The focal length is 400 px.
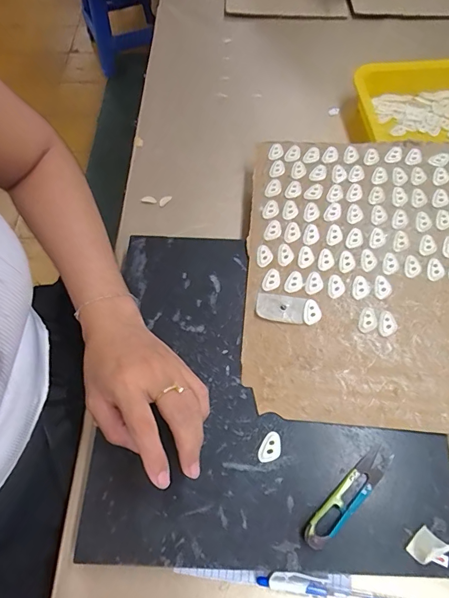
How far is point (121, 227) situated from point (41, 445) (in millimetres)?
252

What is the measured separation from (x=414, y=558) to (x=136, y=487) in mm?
222

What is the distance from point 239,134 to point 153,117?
0.401 ft

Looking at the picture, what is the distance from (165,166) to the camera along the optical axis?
0.524m

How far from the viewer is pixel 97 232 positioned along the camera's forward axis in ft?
1.289

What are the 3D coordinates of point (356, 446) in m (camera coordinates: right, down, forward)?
(0.112, 0.126, 0.343)

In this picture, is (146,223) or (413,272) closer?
(413,272)

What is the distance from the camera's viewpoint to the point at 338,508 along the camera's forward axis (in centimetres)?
32.0

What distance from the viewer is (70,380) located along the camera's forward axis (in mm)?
394

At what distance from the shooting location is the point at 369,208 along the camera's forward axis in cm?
43.7

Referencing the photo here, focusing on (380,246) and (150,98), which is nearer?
(380,246)

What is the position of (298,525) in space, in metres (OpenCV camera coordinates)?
(0.058, 0.177, 0.317)

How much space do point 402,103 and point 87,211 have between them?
45.3cm

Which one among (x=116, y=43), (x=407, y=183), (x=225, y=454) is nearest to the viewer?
(x=225, y=454)

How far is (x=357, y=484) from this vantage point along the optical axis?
0.328m

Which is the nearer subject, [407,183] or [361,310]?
[361,310]

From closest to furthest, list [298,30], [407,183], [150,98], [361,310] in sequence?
[361,310] → [407,183] → [150,98] → [298,30]

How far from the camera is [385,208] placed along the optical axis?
43.5cm

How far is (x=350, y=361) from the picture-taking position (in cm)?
37.1

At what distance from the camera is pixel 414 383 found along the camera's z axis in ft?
1.188

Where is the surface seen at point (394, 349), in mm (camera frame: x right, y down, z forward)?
(157, 47, 374)

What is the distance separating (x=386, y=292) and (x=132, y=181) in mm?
329

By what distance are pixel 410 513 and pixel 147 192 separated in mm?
429
